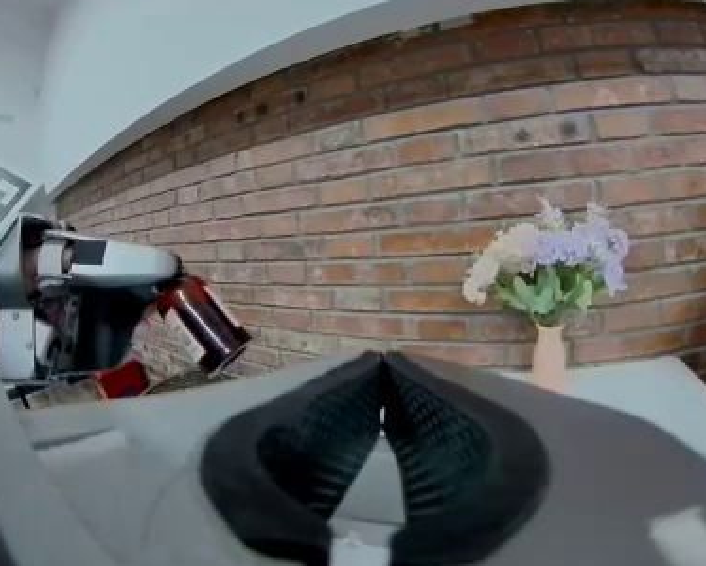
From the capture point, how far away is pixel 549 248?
12.20 inches

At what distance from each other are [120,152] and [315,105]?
1.023m

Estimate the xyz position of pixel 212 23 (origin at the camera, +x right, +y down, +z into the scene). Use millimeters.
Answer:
(-324, -528, 423)

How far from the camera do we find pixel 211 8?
0.412m

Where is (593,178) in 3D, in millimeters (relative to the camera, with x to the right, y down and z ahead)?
(408, -156, 363)

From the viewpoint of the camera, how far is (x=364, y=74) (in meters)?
0.474

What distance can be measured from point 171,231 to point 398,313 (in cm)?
79.0

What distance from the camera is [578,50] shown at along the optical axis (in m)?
0.294

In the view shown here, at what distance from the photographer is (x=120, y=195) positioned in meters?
1.025

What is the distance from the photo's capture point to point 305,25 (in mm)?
355

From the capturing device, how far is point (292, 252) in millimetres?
669

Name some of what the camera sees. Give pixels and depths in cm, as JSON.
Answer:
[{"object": "bottle", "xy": [205, 320], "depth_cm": 20.0}]

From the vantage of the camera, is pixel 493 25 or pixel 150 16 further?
pixel 150 16

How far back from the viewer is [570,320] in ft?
1.478

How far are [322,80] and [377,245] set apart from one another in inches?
15.00

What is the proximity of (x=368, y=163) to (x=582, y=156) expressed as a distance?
1.315 feet

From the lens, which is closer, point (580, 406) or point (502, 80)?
point (580, 406)

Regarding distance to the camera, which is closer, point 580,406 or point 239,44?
point 580,406
